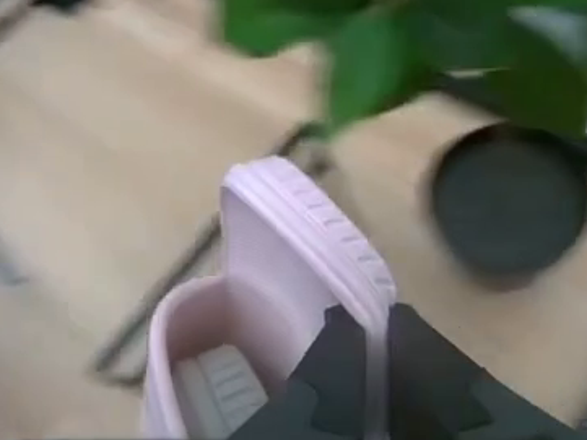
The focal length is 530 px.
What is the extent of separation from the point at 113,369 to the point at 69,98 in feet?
0.896

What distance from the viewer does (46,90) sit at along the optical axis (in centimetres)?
52.9

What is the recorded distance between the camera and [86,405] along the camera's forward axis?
0.501 m

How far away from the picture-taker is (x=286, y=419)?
0.061 m

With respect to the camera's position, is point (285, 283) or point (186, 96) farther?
point (186, 96)

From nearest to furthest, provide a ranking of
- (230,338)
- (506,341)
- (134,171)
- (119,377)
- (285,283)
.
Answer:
1. (285,283)
2. (230,338)
3. (506,341)
4. (119,377)
5. (134,171)

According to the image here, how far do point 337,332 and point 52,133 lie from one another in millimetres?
525

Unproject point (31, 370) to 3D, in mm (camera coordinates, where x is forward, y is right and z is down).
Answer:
(540, -263, 153)

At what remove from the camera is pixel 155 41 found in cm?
72.9

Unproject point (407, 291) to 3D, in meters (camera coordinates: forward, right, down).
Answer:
(0.457, 0.101, 0.063)

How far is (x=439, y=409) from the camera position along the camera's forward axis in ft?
0.215

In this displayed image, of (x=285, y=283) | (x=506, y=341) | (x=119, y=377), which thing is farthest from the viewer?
(x=119, y=377)

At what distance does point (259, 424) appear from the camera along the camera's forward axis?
60 mm

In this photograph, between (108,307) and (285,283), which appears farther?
(108,307)

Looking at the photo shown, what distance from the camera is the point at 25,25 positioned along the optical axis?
0.574 m

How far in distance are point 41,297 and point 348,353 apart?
1.885 ft

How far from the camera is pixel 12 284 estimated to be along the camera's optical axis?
1.974 feet

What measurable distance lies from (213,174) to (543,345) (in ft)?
1.219

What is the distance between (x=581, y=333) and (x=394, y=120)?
27.4cm

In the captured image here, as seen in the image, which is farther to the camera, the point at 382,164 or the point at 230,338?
the point at 382,164

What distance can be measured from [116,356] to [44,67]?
0.962 ft

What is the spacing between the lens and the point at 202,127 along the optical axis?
2.055 feet

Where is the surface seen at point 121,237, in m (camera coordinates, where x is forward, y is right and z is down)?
(0.583, -0.186, 0.020)
